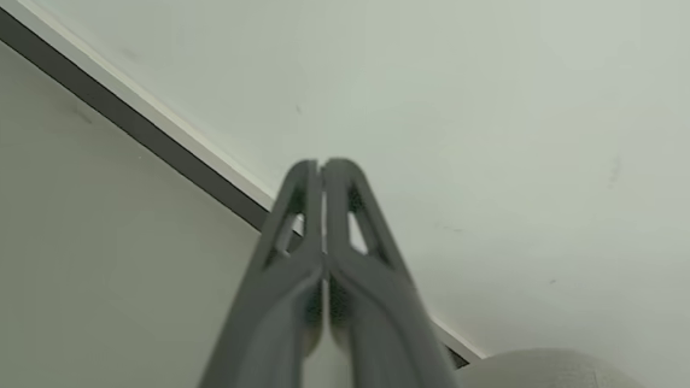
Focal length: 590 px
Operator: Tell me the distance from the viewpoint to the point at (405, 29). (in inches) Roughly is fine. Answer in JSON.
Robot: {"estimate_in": 26}
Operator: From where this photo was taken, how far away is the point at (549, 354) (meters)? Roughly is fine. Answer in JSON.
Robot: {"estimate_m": 0.70}
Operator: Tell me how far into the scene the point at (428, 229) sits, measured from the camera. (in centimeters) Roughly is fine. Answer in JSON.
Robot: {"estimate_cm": 85}
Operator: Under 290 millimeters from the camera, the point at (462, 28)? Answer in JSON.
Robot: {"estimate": false}
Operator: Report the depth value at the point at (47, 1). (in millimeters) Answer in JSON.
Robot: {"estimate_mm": 639}
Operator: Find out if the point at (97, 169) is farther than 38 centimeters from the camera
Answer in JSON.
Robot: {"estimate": true}
